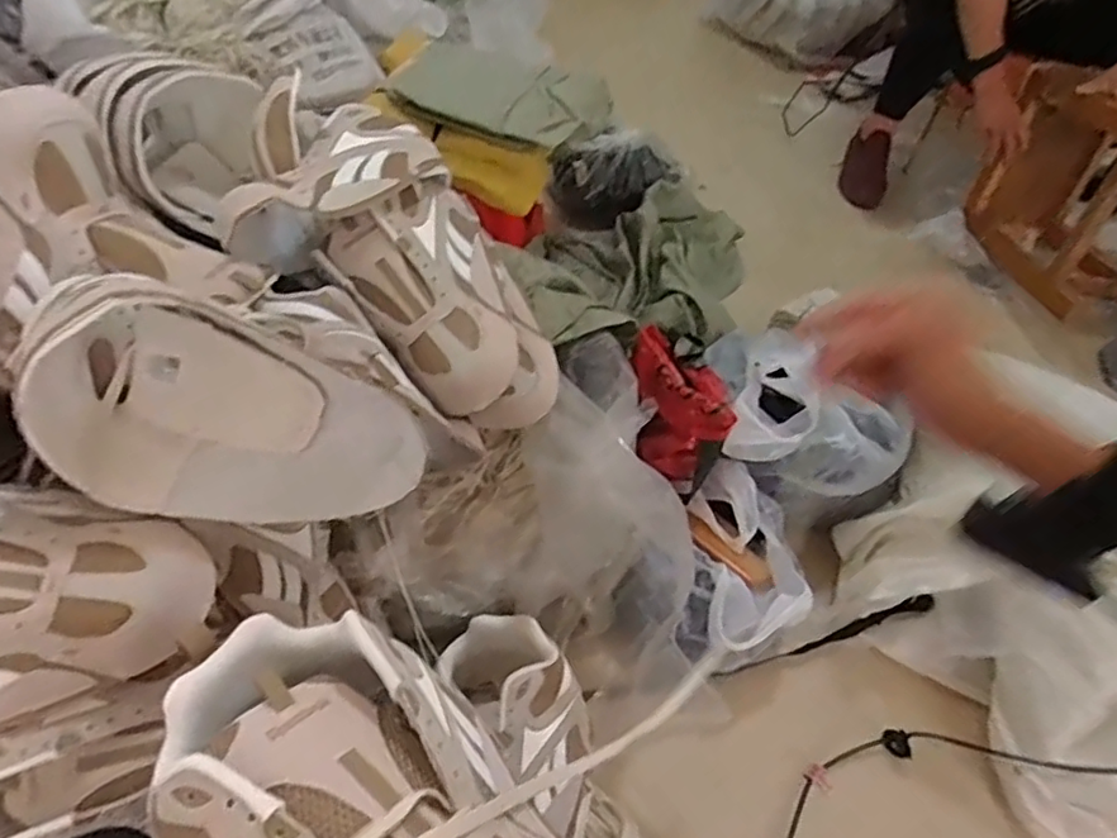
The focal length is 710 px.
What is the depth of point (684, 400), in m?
0.779
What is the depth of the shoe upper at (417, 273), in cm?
67.3
